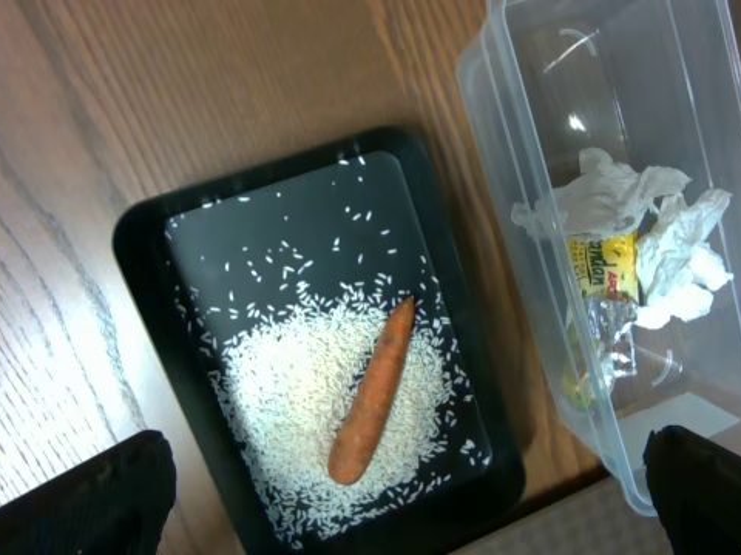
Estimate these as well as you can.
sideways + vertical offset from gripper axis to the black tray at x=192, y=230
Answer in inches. left by 5.3, down by 1.6
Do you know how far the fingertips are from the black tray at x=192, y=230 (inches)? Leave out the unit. 10.5
